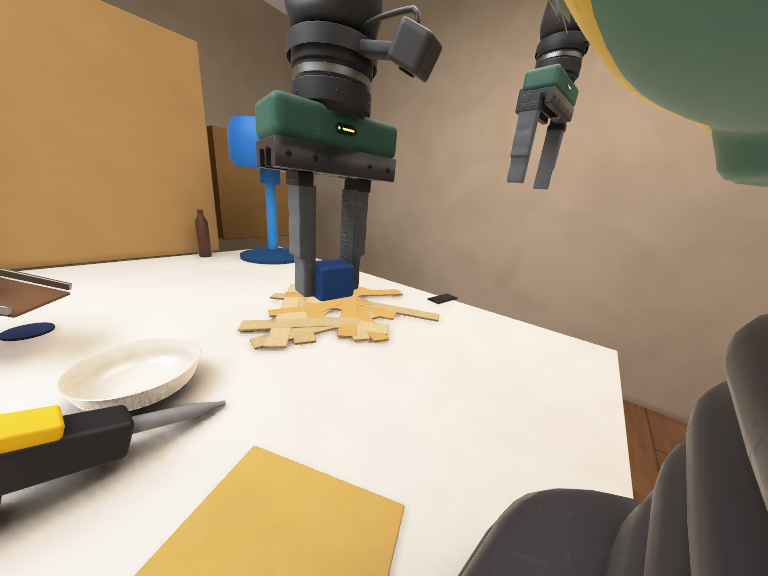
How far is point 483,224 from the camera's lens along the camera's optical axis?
6.897 ft

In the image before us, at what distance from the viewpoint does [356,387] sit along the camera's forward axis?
0.57m

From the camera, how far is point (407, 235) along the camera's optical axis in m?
2.54

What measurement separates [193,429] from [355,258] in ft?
1.36

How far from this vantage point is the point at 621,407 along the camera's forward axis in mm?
581

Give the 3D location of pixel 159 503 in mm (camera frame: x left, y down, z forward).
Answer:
(277, 266, 336)

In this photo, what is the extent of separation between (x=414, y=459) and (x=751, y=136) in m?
0.47

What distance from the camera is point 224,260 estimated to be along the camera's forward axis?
139.3 centimetres

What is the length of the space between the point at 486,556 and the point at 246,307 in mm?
876

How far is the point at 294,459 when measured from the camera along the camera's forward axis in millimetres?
406

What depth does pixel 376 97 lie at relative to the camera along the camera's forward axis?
2.45 metres

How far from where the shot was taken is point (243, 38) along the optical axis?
2.58m

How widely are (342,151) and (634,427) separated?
7.134ft

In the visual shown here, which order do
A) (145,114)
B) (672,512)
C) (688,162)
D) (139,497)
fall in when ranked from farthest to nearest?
(688,162)
(145,114)
(139,497)
(672,512)

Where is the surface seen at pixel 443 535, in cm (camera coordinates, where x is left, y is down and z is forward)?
(-7.2, 30.0, 33.0)

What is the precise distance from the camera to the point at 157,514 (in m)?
0.33

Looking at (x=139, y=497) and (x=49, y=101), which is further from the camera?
(x=49, y=101)

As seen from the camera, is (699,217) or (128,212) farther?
(699,217)

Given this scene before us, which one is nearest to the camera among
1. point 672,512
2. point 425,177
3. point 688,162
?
point 672,512

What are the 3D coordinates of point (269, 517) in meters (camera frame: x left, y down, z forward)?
(0.138, 0.277, 0.329)

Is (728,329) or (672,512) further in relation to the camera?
(728,329)

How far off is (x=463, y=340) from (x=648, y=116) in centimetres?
173.3

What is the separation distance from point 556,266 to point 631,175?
2.057 ft
